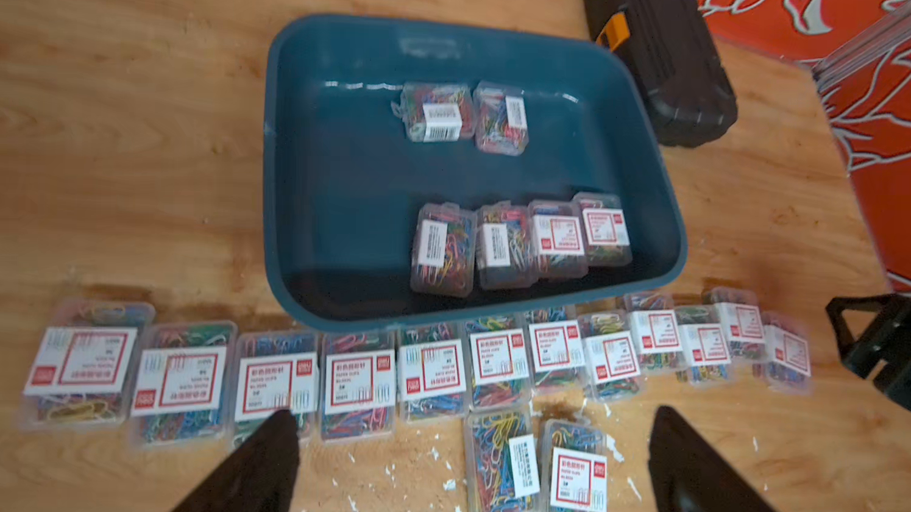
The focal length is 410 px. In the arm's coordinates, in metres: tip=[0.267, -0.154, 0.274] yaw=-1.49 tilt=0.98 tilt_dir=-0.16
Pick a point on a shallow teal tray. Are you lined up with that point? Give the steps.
Shallow teal tray: pixel (350, 186)
Spot straight below the gripper: (364, 422)
Error right in the picture ≈ -0.031 m
Error up in the picture ≈ 0.177 m
Picture right, in the arm's axes = (cos(yaw), sin(yaw)) = (cos(-1.49), sin(-1.49)) = (0.081, -0.997)
Picture up, in the arm's axes = (-sin(yaw), cos(yaw)) = (0.997, 0.081)
Move = error right × picture right + error up × picture up = -0.031 × (0.081, -0.997) + 0.177 × (0.997, 0.081) = (0.174, 0.045) m
New position = tip + move = (0.267, -0.154) + (0.174, 0.045) = (0.441, -0.109) m
Length of the move = √(0.174² + 0.045²) = 0.180 m
Lined up (within 0.02 m)? 0.180 ≥ 0.02, so no
